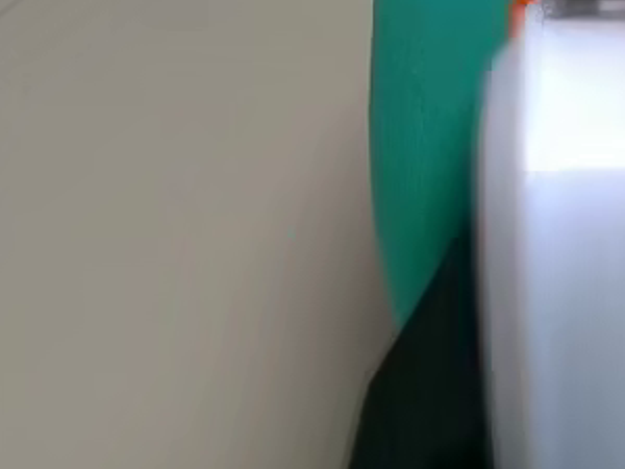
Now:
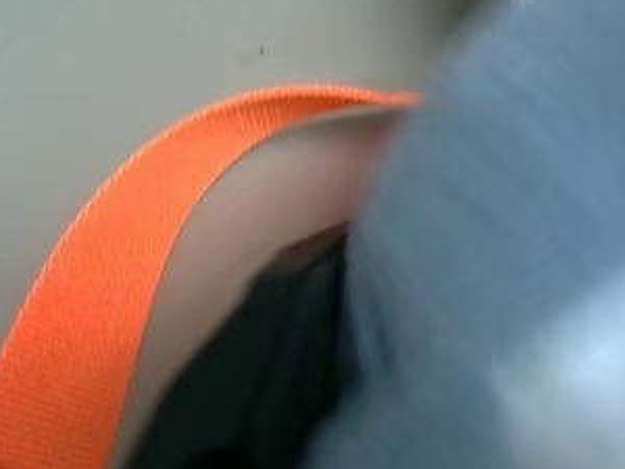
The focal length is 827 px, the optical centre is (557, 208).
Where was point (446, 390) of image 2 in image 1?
out of view
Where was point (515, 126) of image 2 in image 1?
out of view
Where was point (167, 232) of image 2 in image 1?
out of view
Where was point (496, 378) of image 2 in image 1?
out of view
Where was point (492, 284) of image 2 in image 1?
out of view
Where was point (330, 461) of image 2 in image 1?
out of view
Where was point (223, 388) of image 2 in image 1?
on the gripper
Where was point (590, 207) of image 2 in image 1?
out of view
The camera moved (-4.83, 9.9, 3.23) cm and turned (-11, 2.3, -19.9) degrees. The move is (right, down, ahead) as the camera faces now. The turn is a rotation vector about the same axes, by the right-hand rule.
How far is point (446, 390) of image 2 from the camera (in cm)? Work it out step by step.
Match in image 1: out of view, so can't triangulate
Estimated depth ≈ 9.0 cm
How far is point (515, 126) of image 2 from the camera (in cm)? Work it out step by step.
Match in image 1: out of view, so can't triangulate
Estimated depth ≈ 10.1 cm
